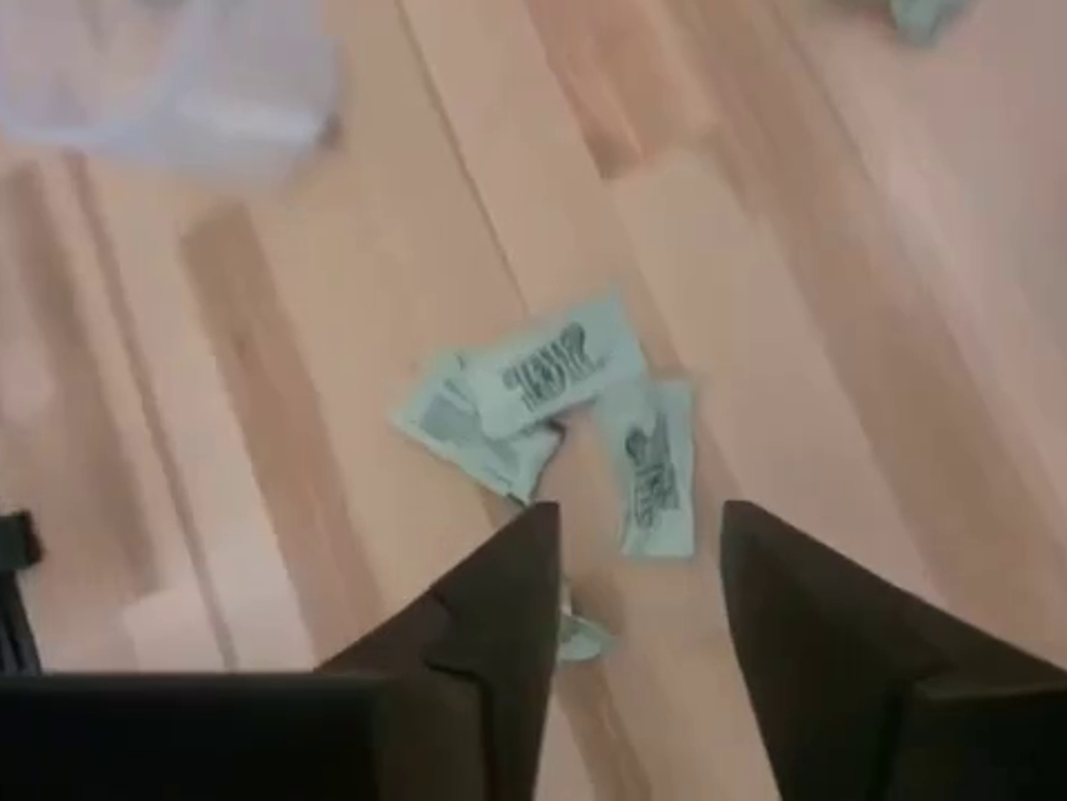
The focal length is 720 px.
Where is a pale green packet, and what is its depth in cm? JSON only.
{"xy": [539, 374], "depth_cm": 26.6}
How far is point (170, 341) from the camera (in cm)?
31.7
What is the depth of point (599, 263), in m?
0.270
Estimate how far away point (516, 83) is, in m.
0.279
